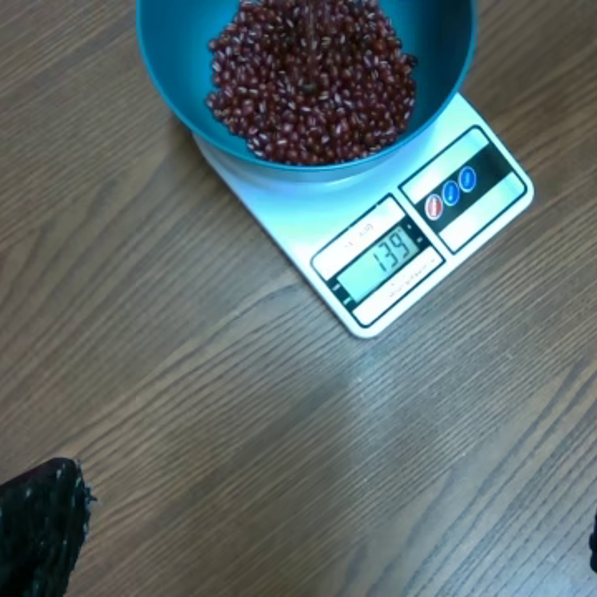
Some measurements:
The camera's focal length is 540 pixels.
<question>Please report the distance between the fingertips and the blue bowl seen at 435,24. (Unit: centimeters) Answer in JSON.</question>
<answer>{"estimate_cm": 28.8}</answer>
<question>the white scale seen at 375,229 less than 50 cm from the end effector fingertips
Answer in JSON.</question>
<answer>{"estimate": true}</answer>
